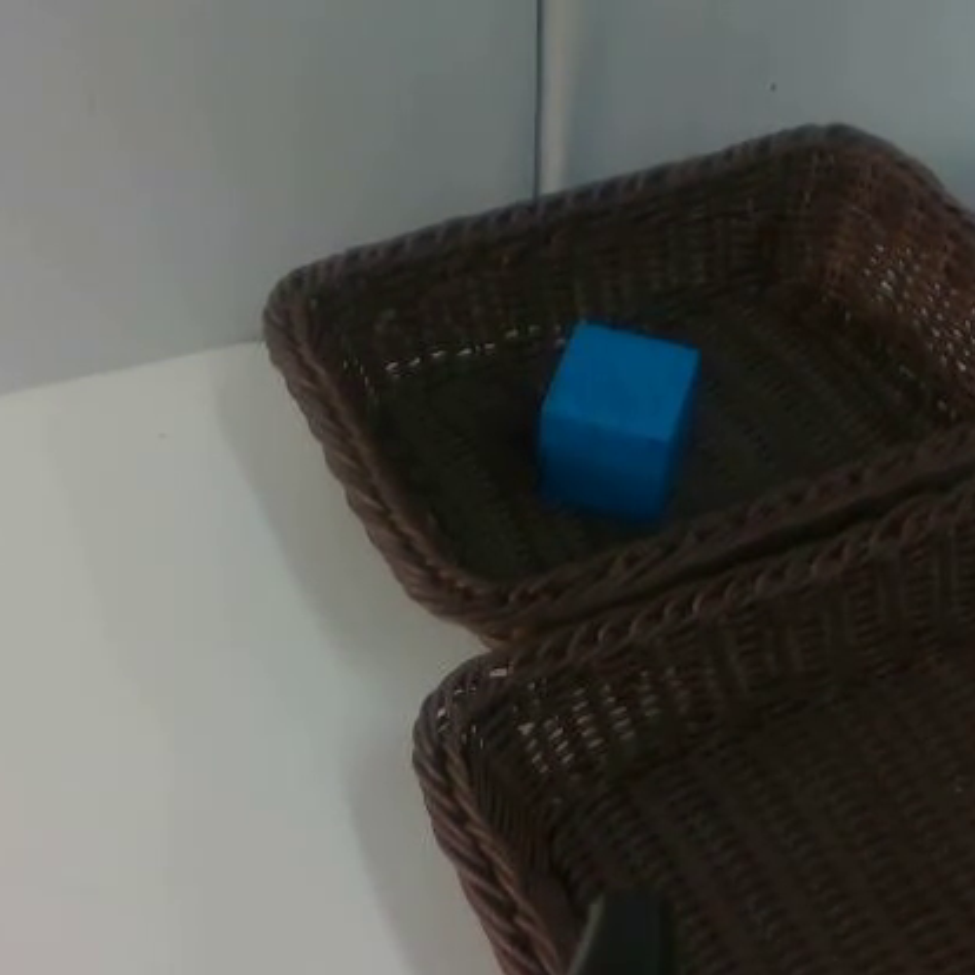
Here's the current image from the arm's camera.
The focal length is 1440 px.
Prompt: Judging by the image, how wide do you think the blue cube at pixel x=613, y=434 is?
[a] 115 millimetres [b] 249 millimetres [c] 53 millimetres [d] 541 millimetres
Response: [c]

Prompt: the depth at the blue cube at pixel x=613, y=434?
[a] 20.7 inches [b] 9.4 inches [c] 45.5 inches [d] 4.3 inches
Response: [a]

